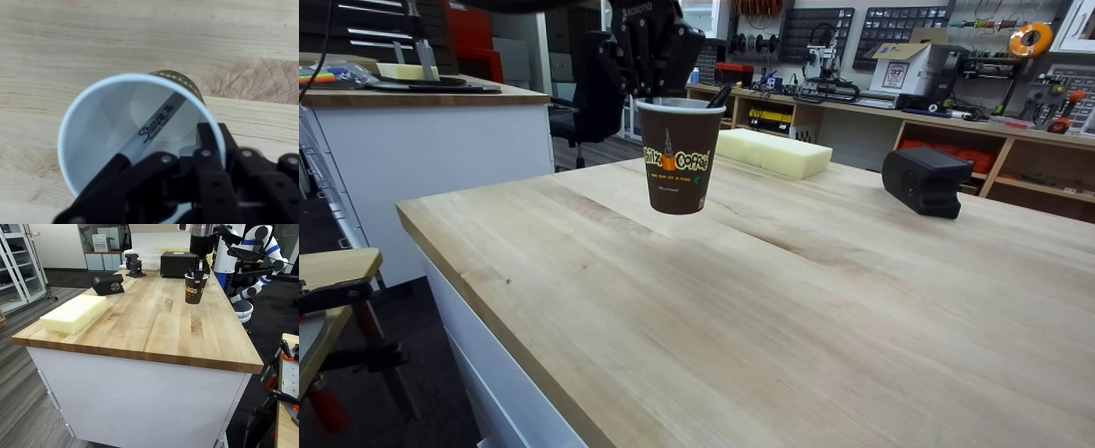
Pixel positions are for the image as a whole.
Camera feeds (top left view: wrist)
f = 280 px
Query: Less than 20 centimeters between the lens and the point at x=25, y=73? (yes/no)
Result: No
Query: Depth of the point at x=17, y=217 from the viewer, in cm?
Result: 39.3 centimeters
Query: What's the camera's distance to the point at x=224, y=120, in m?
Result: 0.289 meters
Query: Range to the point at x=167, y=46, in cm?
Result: 27.8 centimeters
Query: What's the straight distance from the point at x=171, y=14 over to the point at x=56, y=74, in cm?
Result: 14.1 centimeters
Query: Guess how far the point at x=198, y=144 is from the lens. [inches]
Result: 5.7 inches
